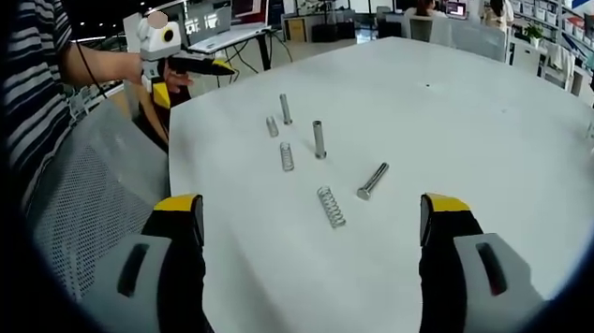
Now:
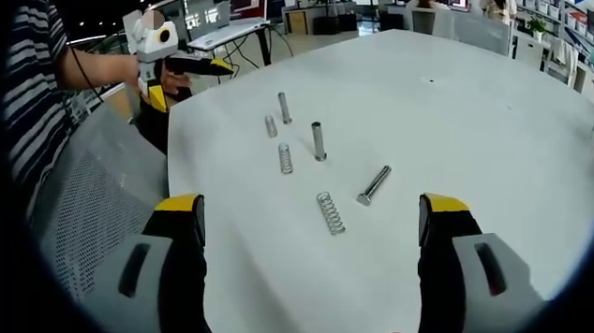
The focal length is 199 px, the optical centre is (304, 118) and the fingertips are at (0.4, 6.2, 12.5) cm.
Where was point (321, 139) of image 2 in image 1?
[322, 138]
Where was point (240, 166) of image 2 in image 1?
[241, 164]
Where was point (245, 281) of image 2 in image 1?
[242, 283]
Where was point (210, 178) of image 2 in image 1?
[210, 177]
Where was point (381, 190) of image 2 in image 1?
[380, 185]
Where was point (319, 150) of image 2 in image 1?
[320, 148]
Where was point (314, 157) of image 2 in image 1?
[314, 155]
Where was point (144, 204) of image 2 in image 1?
[144, 202]
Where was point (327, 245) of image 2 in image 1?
[326, 240]
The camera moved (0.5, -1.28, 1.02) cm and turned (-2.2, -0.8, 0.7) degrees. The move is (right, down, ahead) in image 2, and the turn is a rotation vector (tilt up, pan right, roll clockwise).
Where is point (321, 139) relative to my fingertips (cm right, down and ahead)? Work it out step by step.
Match in image 1: (322, 138)
Lens distortion: small
Without the rotation = (322, 138) rotated by (2.2, 0.8, -0.7) degrees = (325, 130)
Shift in y = 130 - 139 = -9 px, too small to triangulate
Depth ≈ 27.3 cm
Right of the camera = (x - centre x) * depth / focal length = (321 - 304) * 27.3 / 199 = 2.3 cm
Down from the camera = (y - centre y) * depth / focal length = (139 - 118) * 27.3 / 199 = 2.9 cm
From the fingertips = (right, down, depth) - fingertips = (2.3, 2.9, 27.3) - (0.4, 6.2, 12.5) = (1.9, -3.3, 14.8) cm
Between the fingers? no
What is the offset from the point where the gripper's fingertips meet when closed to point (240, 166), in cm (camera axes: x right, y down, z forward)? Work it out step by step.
Match in image 1: (241, 164)
Lens distortion: small
Without the rotation = (241, 164) rotated by (2.2, 0.8, -0.7) degrees = (245, 157)
Shift in y = 157 - 166 = -9 px, too small to triangulate
Depth ≈ 29.7 cm
Right of the camera ≈ -10.1 cm
Down from the camera ≈ 7.5 cm
From the fingertips = (right, down, depth) - fingertips = (-10.1, 7.5, 29.7) - (0.4, 6.2, 12.5) = (-10.5, 1.3, 17.2) cm
Between the fingers? no
